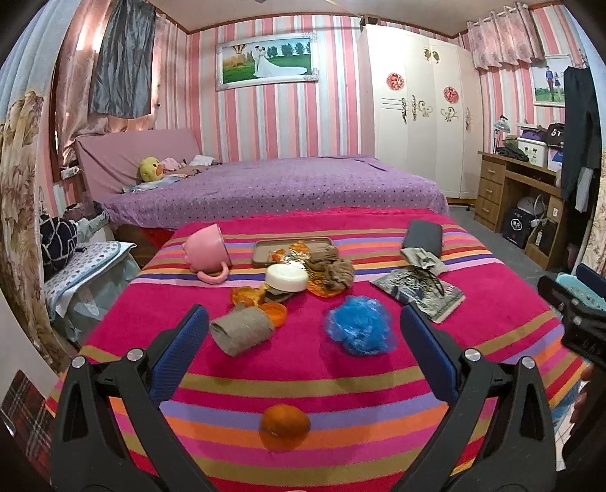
Input: Which is closer to the camera if you compare the flat tray at 265,251 and the white round lid at 286,277?
Output: the white round lid
Input: Seen from the camera, which is farther off, the orange at 284,421 or the bunched brown cloth at 333,271?
Output: the bunched brown cloth
Input: Check whether the crumpled blue bag at 359,328 lies at a greater depth than the spot at 278,110. Reply YES or NO.
Output: NO
Input: Range to the booklet at 419,291?
Output: 293mm
Input: In three-dimensional space, how far apart are the flat tray at 265,251 and the brown paper roll at 242,330?
Output: 226mm
Input: Please estimate how far the table at 341,382 lies from the orange at 284,421.
Output: 71mm
